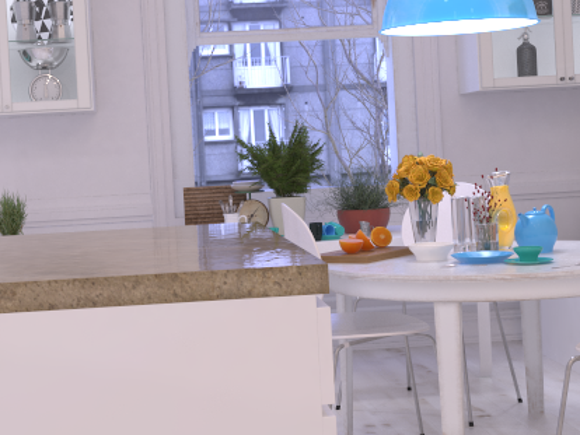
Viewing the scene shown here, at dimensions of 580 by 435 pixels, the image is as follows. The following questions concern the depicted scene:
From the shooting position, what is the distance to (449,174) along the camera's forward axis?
4.25 metres

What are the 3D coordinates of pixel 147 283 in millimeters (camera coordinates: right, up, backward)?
(-211, -98, -1838)

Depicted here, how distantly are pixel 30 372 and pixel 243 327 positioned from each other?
1.05 feet

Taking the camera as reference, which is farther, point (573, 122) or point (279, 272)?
point (573, 122)

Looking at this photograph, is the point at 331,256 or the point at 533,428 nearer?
the point at 331,256

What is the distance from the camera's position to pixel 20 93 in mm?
5589

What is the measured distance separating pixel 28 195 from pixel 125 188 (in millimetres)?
472

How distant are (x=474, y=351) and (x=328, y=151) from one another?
378 centimetres

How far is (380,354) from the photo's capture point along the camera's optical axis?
6015 millimetres

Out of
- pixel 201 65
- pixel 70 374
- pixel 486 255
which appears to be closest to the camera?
pixel 70 374

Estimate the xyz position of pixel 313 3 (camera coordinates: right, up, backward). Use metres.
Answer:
(0.12, 1.09, -6.27)

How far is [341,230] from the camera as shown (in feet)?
17.3

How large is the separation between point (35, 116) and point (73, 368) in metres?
4.32

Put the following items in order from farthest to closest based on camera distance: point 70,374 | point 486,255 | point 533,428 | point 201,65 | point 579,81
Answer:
point 201,65, point 579,81, point 533,428, point 486,255, point 70,374

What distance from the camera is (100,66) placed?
6.01 m

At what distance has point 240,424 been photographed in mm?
1865

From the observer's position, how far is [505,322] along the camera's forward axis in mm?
6302

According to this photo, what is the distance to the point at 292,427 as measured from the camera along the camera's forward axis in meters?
1.87

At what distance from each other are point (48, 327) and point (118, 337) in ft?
0.34

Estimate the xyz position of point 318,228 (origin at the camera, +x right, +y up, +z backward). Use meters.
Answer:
(0.12, -0.05, -5.16)

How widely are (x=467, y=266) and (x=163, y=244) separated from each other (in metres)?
1.58

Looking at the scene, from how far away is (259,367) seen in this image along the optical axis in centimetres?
186

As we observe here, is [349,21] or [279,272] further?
[349,21]
